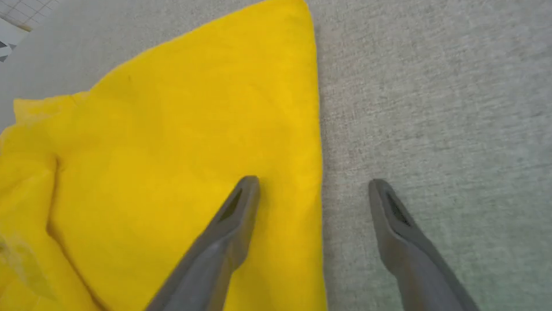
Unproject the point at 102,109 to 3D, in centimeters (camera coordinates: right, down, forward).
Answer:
(-10.1, -2.7, 17.6)

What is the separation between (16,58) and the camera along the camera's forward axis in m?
0.371

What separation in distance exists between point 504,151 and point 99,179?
0.624ft

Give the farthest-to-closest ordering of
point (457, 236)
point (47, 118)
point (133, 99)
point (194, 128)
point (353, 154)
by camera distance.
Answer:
1. point (47, 118)
2. point (133, 99)
3. point (194, 128)
4. point (353, 154)
5. point (457, 236)

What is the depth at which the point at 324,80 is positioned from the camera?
0.120 m

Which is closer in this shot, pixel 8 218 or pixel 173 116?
pixel 173 116

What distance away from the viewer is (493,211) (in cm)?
7.9

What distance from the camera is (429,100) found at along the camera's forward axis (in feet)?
0.315

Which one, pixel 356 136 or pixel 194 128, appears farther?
pixel 194 128

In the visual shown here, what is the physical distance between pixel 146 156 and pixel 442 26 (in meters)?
0.148

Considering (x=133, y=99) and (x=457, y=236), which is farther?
(x=133, y=99)

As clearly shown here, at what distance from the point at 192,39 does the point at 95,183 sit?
9.7 cm

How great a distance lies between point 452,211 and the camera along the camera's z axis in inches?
3.32

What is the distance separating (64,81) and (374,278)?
28.3 centimetres

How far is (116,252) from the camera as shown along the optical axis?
0.149 metres

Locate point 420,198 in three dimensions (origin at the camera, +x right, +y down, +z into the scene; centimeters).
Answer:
(4.8, 1.4, 9.0)

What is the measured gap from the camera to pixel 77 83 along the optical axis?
0.779ft

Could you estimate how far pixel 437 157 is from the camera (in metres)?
0.090

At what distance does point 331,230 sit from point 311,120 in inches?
1.69

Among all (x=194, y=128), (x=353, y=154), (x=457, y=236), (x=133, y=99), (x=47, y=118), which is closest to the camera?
(x=457, y=236)

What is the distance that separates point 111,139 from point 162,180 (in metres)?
0.054

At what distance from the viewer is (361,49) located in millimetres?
116

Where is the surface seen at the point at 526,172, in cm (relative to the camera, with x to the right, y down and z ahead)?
(7.4, 0.5, 7.7)
